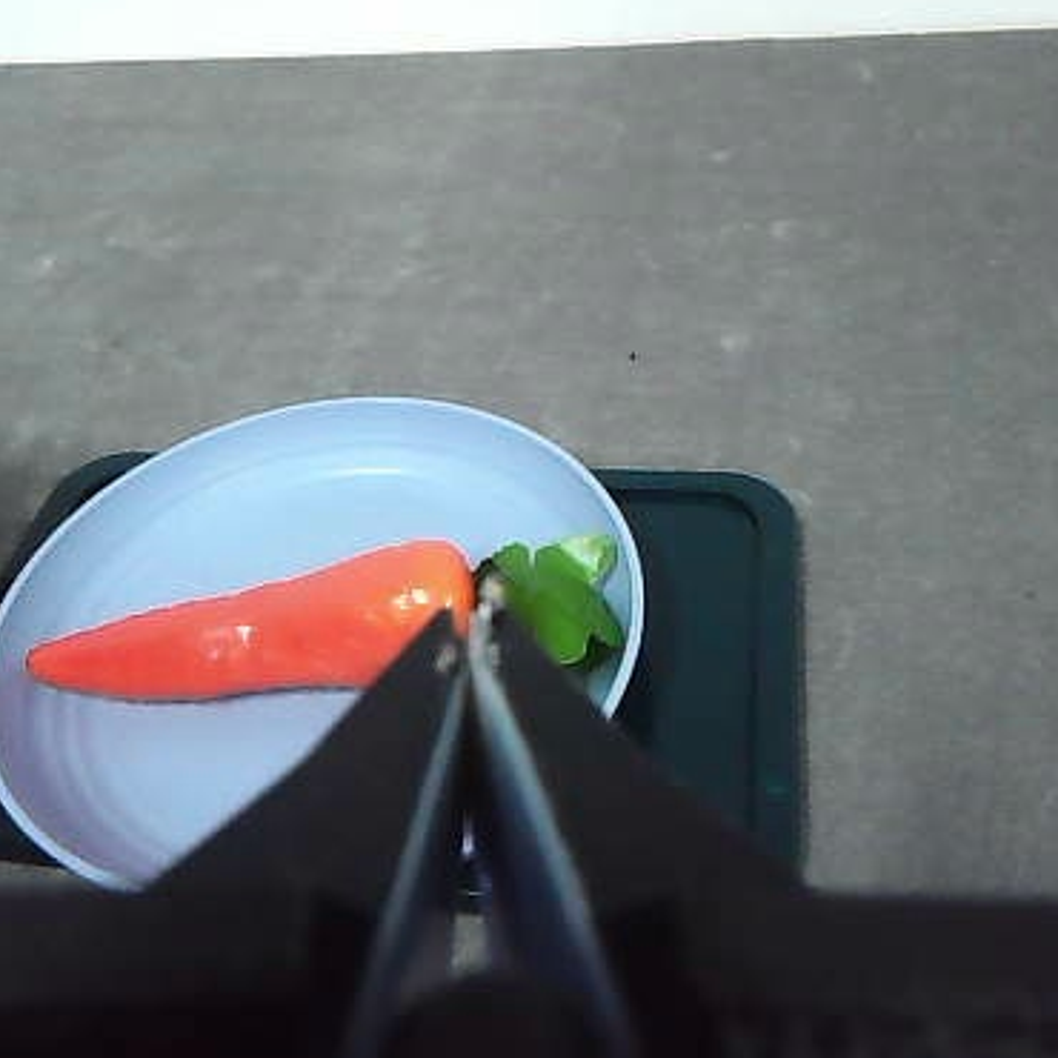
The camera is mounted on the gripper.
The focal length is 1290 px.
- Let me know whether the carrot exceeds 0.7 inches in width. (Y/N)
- Y
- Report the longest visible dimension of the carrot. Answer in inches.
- 4.9 inches
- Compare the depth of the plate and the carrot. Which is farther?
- the plate
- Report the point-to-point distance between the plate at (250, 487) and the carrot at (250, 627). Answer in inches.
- 3.4 inches
